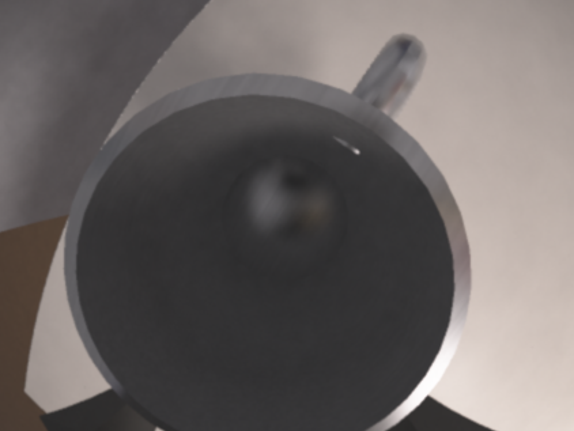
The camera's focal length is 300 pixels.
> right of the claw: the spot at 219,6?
Nope
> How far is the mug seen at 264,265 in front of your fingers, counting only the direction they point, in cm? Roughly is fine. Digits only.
4
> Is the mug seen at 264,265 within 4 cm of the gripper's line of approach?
Yep
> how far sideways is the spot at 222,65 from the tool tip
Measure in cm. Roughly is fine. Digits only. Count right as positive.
-3
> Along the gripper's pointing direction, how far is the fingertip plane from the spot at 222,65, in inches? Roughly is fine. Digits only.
2
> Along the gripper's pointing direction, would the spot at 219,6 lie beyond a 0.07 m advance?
Nope
